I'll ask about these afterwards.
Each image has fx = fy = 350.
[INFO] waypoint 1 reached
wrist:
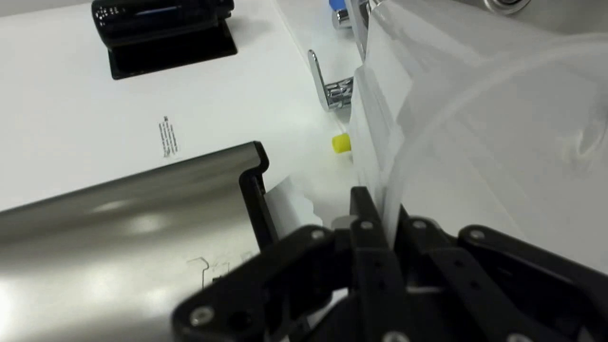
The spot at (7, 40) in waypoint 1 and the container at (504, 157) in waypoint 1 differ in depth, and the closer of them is the container at (504, 157) in waypoint 1.
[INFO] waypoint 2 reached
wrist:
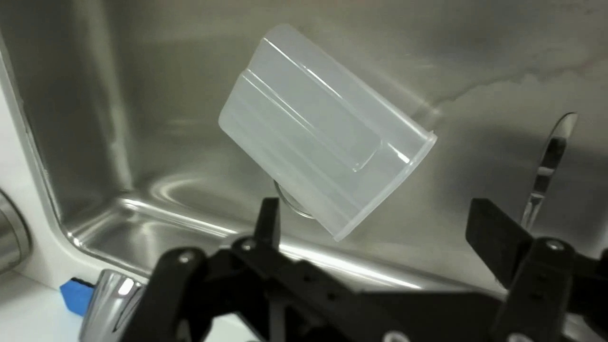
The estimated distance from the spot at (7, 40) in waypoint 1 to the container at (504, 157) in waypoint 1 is 106.0 cm.
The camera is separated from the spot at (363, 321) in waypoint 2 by 7.4 cm.
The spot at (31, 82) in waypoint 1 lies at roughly 74.8 cm from the camera.
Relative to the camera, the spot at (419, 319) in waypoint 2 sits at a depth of 8.5 cm.
